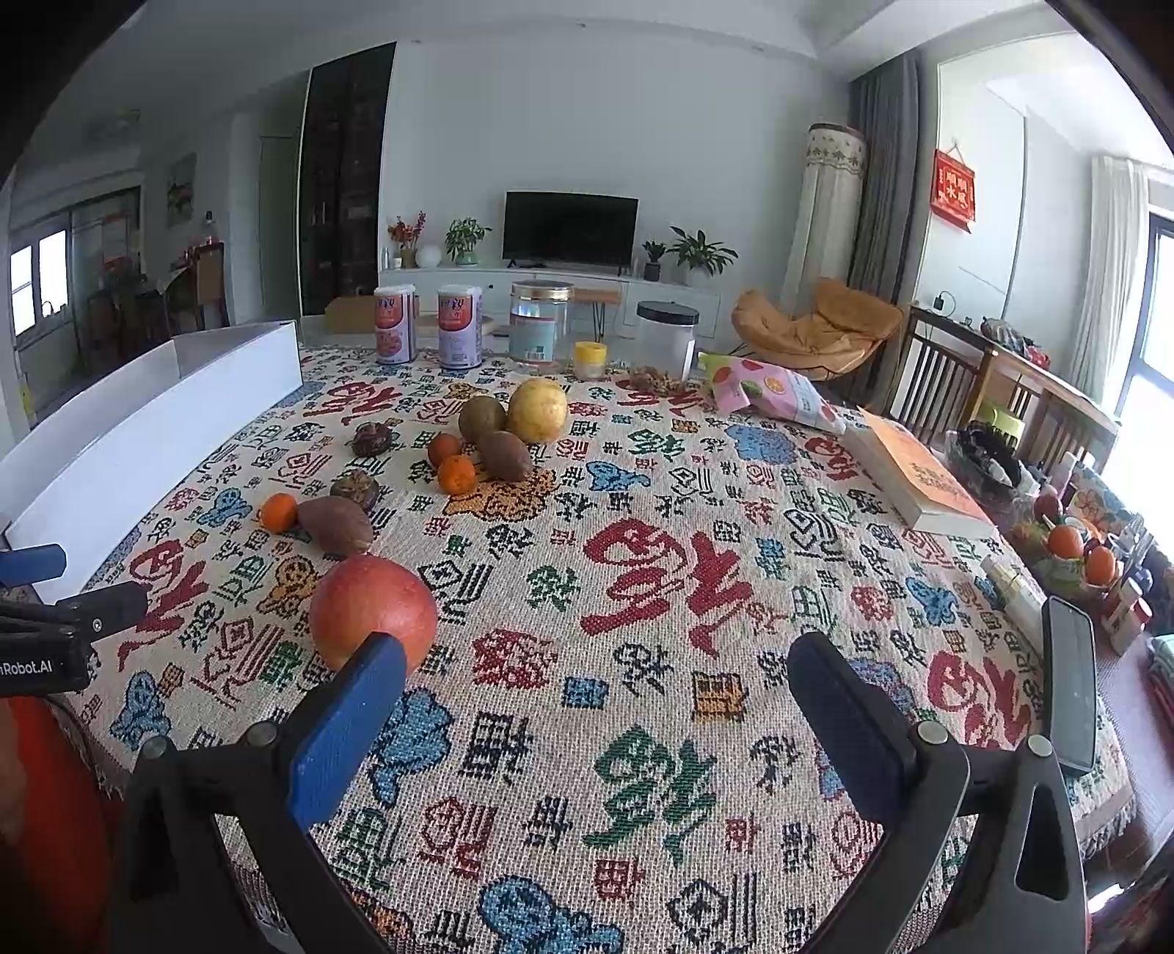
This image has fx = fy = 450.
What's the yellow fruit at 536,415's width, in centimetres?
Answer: 5.6
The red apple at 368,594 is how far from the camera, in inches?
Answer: 7.4
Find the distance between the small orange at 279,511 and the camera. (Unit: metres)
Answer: 0.289
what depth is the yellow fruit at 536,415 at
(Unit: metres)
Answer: 0.407
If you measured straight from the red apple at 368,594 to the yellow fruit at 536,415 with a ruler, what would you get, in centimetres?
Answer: 25.7
